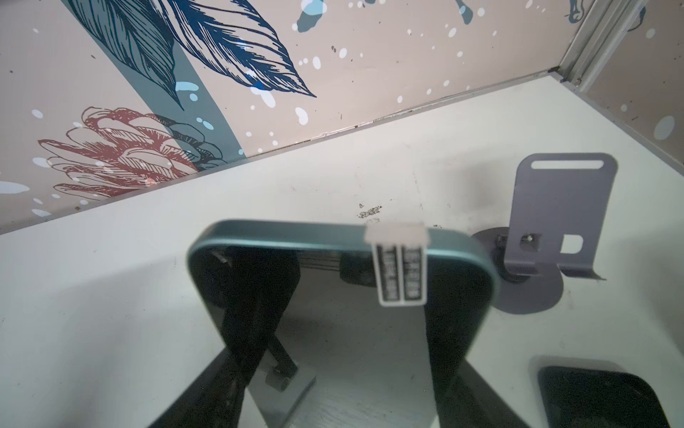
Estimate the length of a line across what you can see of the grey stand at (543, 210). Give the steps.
Actual span ≈ 13.6 cm
Edges: (530, 313), (551, 153)
Apparent span = √((551 - 530)² + (313 - 153)²) = 161 px
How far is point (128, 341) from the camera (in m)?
0.260
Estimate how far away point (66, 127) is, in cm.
33.2
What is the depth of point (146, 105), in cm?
33.4
